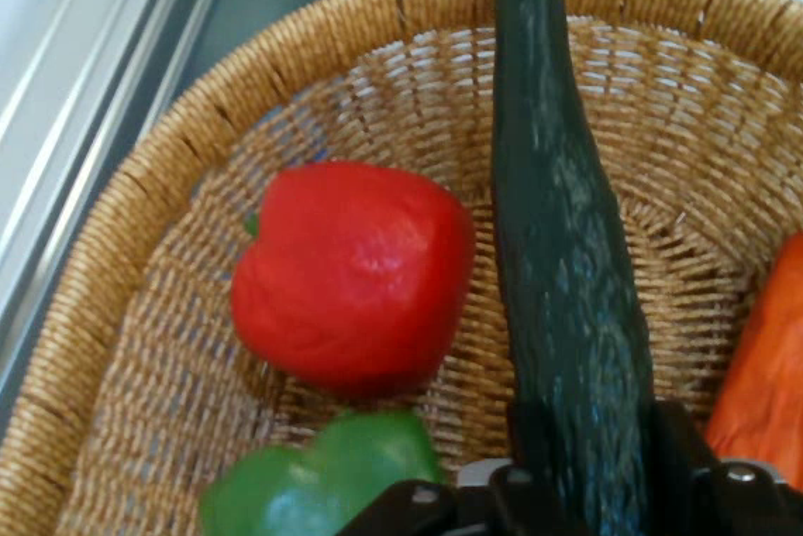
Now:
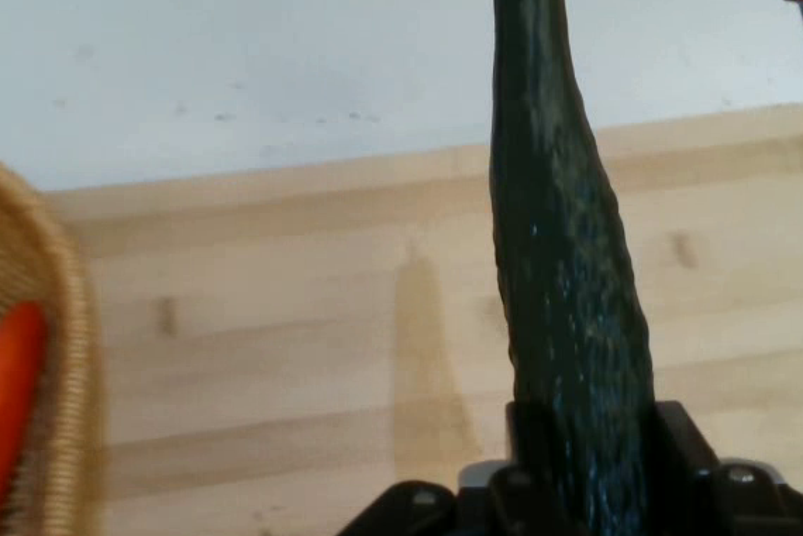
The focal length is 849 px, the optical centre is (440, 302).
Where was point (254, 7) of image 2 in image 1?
out of view
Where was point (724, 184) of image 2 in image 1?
out of view
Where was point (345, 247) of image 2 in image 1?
out of view
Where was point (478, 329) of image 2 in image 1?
out of view
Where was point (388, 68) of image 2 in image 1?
out of view
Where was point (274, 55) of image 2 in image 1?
out of view
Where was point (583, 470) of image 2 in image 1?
moved
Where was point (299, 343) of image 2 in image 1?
out of view
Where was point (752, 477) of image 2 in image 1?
on the gripper
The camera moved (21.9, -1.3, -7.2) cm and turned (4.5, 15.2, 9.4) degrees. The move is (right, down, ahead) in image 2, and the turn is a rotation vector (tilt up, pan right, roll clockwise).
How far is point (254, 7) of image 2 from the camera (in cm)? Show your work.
Same point in image 1: out of view, so can't triangulate
Estimated depth ≈ 52.3 cm
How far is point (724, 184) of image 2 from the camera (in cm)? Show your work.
Same point in image 1: out of view, so can't triangulate
Estimated depth ≈ 44.2 cm
